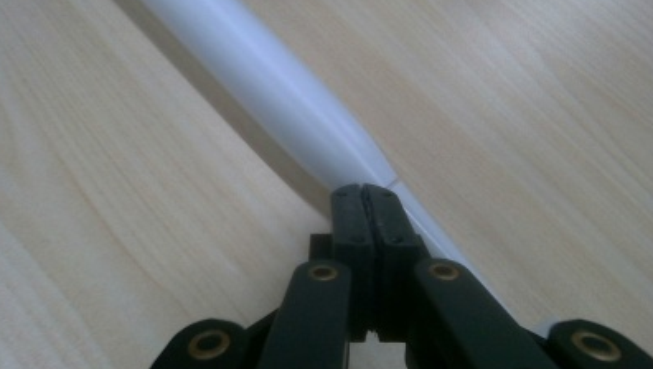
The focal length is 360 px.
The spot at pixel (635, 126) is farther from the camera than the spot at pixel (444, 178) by two centimetres.
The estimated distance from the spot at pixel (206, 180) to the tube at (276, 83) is four centimetres.
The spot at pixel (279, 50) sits thirteen centimetres from the camera.
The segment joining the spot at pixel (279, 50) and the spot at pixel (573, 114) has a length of thirteen centimetres.
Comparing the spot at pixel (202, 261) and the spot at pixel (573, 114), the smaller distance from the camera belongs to the spot at pixel (202, 261).
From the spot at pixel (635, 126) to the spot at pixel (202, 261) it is nineteen centimetres.
